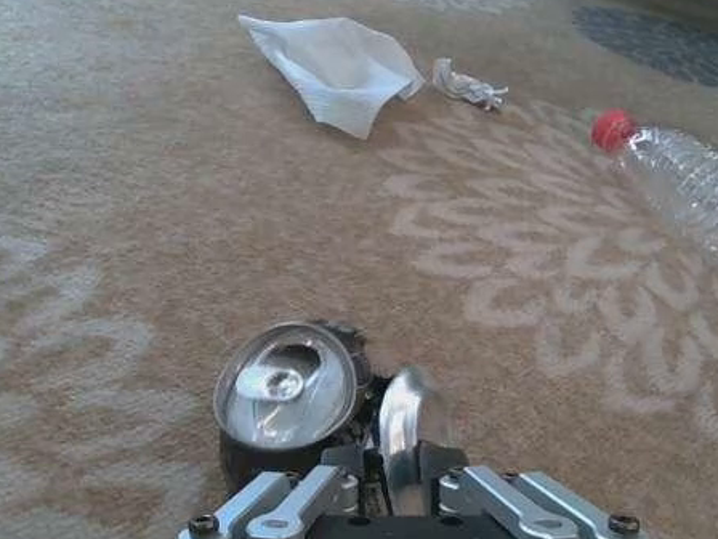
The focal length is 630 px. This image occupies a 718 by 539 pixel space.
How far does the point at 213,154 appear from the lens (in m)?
0.440

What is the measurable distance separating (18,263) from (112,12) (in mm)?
413

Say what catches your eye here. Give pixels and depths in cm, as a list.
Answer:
- tissue (332,71): 54.9 cm
- tiny scrap (471,84): 61.3 cm

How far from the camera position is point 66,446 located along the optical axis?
0.236 m

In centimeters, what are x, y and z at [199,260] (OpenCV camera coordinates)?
(-8.7, -0.5, 34.4)

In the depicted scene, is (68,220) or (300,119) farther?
(300,119)

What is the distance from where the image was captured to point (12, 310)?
28.8 centimetres

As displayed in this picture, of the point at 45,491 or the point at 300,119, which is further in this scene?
the point at 300,119

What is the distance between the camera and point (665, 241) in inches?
18.21

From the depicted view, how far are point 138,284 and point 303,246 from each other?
9.8 cm

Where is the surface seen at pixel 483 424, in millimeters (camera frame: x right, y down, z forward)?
(57, 72, 285)

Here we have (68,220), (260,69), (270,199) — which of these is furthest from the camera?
(260,69)

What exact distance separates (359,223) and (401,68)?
0.259m

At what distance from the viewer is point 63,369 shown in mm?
265

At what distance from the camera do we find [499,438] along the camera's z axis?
280 millimetres

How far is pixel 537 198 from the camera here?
0.479 m

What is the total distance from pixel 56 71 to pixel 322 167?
233 millimetres

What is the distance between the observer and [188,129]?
46.4cm
